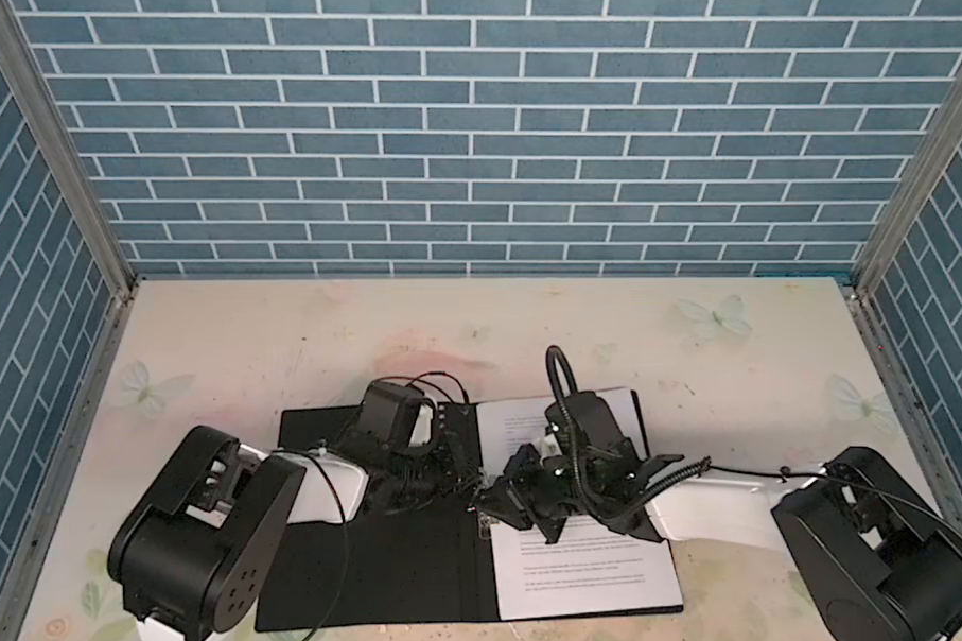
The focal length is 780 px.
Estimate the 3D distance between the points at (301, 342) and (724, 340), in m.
0.637
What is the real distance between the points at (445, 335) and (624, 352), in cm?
26.6
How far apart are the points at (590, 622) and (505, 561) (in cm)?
11.8
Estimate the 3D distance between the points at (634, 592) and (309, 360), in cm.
55.3
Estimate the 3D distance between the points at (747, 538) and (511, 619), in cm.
35.5
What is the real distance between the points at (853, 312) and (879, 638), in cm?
84.6
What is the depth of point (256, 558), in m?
0.549
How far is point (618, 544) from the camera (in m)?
0.938
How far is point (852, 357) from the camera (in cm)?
116.6
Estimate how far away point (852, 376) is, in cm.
113.0
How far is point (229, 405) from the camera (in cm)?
108.9
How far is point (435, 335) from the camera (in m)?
1.170
